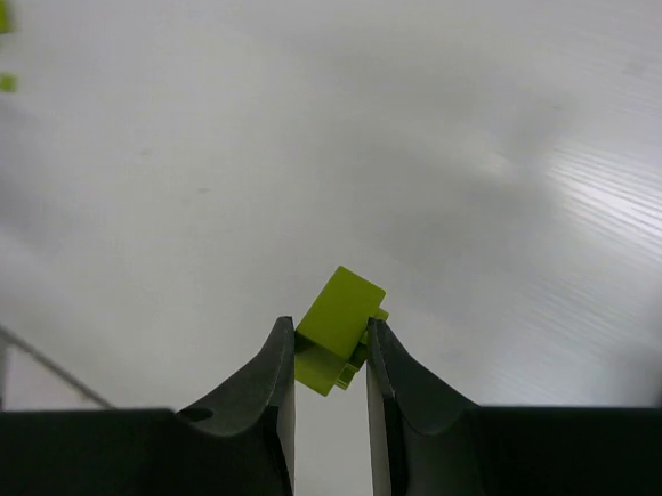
(1) Please tell me the depth of pixel (347, 106) as seen from the camera.
Solution: 33.6 cm
(2) How far from the camera would you say pixel (168, 286) is?
Solution: 43.7 cm
(3) Determine the distance from pixel (345, 228) to pixel (364, 340).
Solution: 22.6 cm
